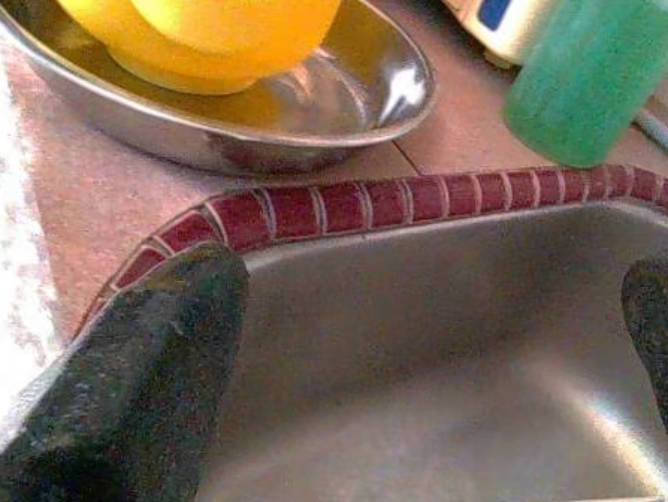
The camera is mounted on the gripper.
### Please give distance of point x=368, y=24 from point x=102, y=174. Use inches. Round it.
roughly 6 in

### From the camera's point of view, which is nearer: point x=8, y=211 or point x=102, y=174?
point x=8, y=211

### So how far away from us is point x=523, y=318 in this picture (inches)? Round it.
roughly 14 in

